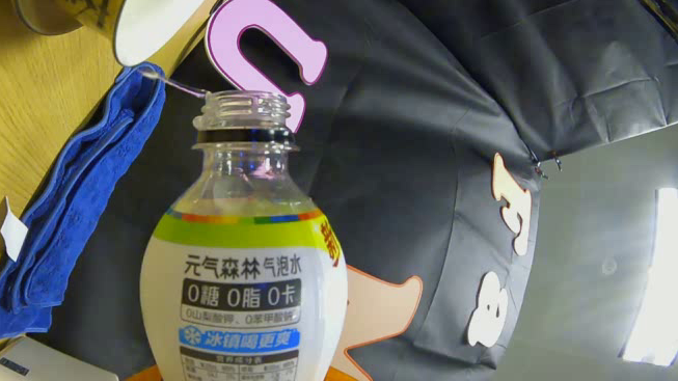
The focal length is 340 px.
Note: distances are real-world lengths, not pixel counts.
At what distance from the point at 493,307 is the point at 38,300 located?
115.9cm

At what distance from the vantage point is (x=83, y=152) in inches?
9.15

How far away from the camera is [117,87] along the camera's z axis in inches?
10.34

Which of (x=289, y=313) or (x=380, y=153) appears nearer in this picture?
(x=289, y=313)

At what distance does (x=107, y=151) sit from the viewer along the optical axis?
0.262 meters

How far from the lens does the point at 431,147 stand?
82.8cm

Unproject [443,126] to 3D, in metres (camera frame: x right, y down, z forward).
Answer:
(0.299, -0.200, 0.882)

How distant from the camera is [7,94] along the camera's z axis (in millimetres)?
97

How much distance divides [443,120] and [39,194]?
2.984 feet

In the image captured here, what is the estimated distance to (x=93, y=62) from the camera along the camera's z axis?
187 millimetres

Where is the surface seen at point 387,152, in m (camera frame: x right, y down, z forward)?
(0.115, -0.099, 0.757)

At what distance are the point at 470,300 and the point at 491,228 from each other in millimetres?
250

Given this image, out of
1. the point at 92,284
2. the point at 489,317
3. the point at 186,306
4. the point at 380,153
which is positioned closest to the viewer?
the point at 186,306

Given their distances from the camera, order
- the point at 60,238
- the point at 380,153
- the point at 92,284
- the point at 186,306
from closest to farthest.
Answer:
the point at 186,306, the point at 60,238, the point at 92,284, the point at 380,153

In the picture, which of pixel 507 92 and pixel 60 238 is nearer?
pixel 60 238

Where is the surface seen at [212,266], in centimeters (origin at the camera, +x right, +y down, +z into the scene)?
(-2.7, 1.9, 6.6)

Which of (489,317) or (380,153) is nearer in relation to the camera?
(380,153)

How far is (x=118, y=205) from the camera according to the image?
45.7 centimetres

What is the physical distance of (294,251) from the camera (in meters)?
0.075

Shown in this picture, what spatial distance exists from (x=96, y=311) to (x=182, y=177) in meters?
0.304

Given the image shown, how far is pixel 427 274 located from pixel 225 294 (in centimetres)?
76.1

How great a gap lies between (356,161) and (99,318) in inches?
23.82

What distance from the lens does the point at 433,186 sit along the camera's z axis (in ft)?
2.638
